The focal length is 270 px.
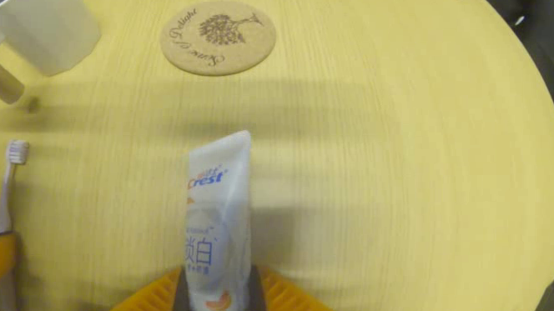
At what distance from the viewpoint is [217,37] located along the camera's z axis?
0.661 feet

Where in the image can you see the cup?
(42, 17)

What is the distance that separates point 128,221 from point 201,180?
0.06 metres

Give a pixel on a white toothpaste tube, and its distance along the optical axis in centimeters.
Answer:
(216, 222), 12.3 centimeters

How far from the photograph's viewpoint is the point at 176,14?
0.677 feet

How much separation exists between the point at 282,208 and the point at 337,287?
0.237ft

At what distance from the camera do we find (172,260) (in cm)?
14.4

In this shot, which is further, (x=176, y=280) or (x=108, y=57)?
(x=108, y=57)

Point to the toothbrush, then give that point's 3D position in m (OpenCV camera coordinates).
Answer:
[9,206], at (-0.209, 0.046, 0.129)

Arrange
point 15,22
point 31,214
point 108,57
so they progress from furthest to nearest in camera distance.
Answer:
point 108,57 → point 31,214 → point 15,22

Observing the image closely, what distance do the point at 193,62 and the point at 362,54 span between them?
14.5cm

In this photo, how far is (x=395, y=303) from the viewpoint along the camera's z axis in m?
0.15

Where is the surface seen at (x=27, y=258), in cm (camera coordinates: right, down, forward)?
(-18.2, 9.1, 12.1)

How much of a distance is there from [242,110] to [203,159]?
0.198ft

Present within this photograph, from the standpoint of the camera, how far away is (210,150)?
0.462 ft

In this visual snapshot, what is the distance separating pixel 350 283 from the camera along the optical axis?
15.6cm

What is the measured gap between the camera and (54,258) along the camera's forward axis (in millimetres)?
127

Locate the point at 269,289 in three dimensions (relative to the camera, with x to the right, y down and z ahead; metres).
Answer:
(-0.001, 0.074, 0.117)

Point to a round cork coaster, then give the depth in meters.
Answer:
(218, 37), 0.202 meters

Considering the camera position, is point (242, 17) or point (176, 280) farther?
point (242, 17)

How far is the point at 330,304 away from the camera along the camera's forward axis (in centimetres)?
15.0
